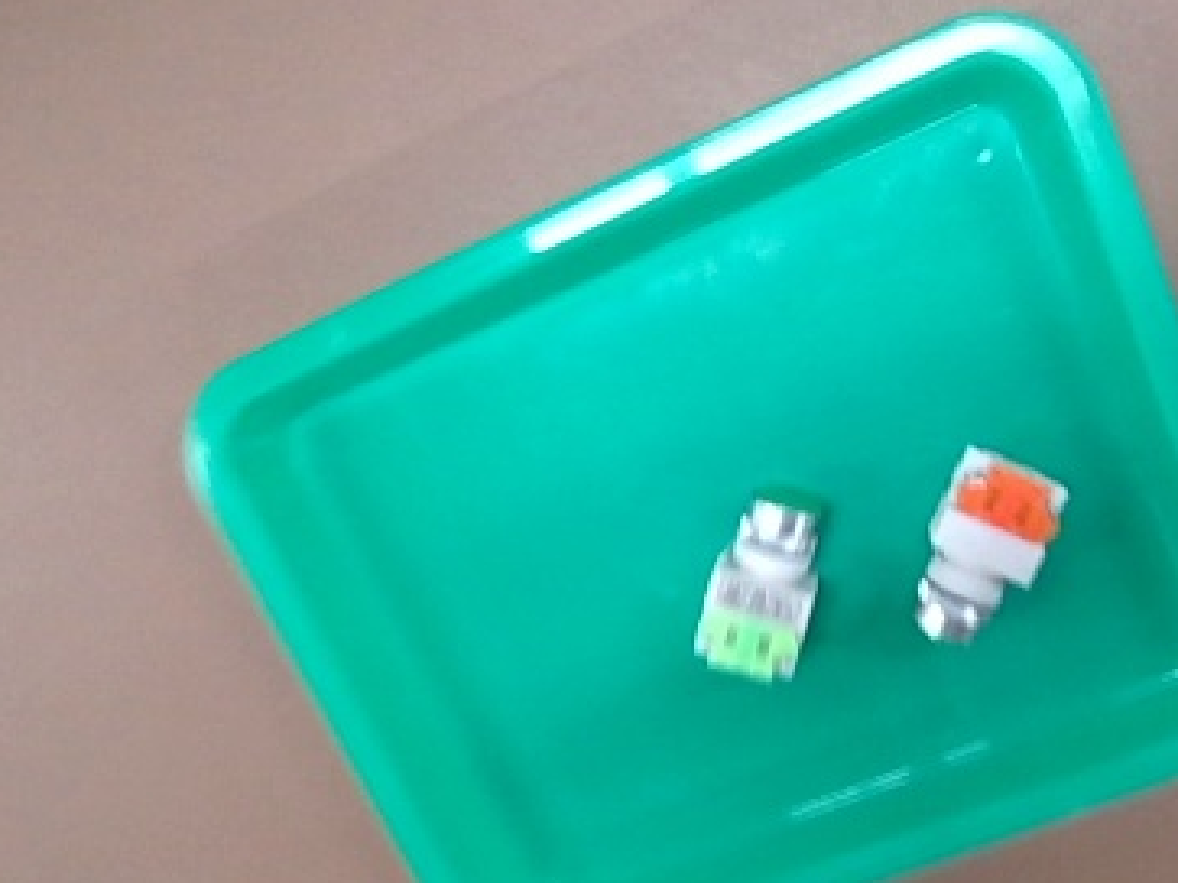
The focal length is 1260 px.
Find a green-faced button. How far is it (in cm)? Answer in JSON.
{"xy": [757, 602], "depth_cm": 43.7}
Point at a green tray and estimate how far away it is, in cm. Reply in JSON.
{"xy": [511, 628], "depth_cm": 47.7}
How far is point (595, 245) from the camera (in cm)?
41.5
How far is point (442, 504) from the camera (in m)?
0.464
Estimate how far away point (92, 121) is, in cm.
43.3
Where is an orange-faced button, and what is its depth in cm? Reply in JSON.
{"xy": [994, 534], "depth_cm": 41.9}
